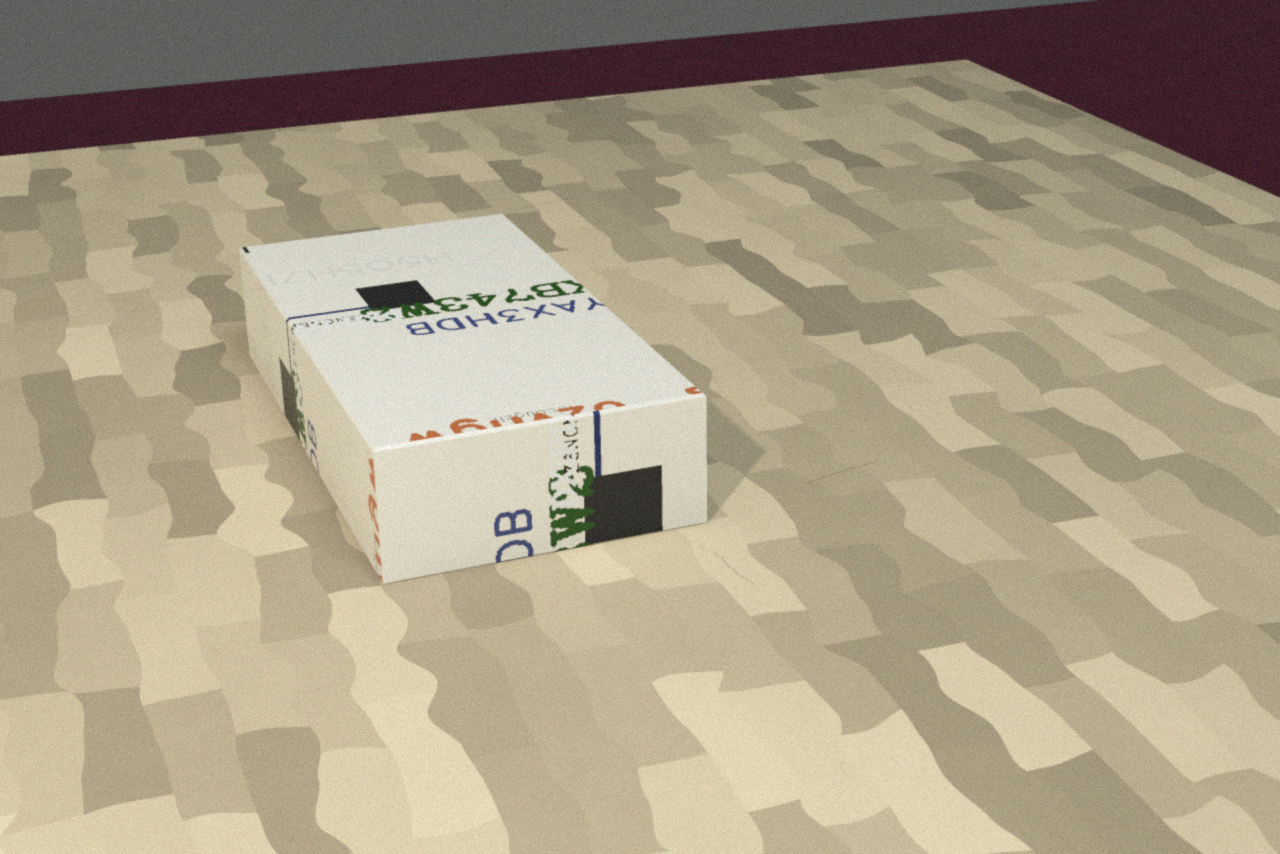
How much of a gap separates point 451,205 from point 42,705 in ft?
1.250

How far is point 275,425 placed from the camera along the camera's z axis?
0.583 metres

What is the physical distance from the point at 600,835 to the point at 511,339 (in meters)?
0.185

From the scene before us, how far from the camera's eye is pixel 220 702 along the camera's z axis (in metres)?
0.440

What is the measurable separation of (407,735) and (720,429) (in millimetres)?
179

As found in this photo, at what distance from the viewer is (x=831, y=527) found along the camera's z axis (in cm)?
51.5

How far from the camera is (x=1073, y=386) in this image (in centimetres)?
60.1

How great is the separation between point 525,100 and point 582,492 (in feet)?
14.371

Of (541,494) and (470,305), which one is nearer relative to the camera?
(541,494)

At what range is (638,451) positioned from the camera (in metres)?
0.502

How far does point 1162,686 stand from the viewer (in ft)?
1.442

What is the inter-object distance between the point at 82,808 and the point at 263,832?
40mm

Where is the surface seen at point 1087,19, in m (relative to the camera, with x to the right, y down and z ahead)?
(1.267, -1.154, 5.554)

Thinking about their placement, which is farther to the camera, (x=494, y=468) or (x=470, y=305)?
(x=470, y=305)

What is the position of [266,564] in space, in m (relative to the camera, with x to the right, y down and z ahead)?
(-0.095, 0.035, 0.501)

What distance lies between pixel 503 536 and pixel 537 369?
5.0 centimetres

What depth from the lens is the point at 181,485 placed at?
54.5 cm

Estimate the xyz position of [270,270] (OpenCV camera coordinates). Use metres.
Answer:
(-0.113, -0.048, 0.598)

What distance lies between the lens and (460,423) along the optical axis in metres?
0.488

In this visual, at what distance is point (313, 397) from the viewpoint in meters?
0.538
